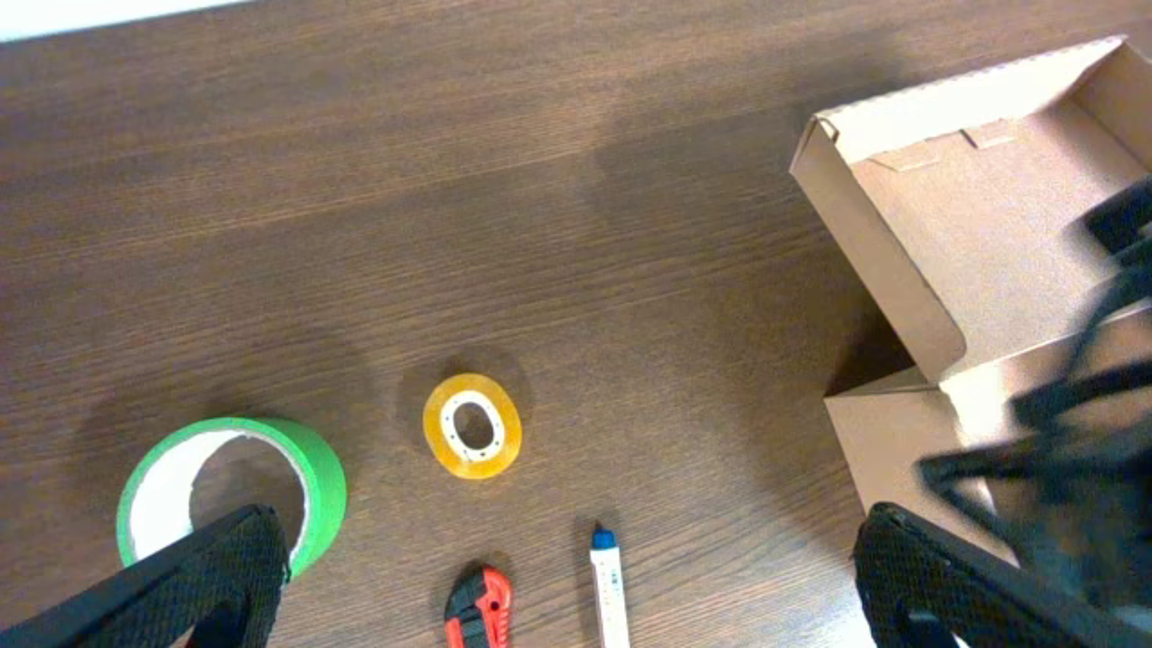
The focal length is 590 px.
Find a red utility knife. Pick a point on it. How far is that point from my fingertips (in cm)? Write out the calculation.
Where the fingertips would meet: pixel (571, 532), depth ≈ 9.5 cm
Red utility knife: pixel (477, 611), depth ≈ 31.3 cm
Forward = object depth - fingertip depth = 31.3 - 9.5 = 21.8 cm
Right of the fingertips ≈ -5.2 cm
Down from the fingertips ≈ 12.0 cm
Total distance = √(forward² + right² + down²) = √(21.8² + (-5.2)² + 12.0²) = 25.4 cm
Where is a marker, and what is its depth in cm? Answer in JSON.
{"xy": [605, 551], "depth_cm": 32.2}
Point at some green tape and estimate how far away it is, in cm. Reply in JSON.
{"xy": [153, 513], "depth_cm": 28.0}
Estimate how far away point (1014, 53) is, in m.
0.43
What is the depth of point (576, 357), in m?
0.35
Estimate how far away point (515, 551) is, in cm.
33.0
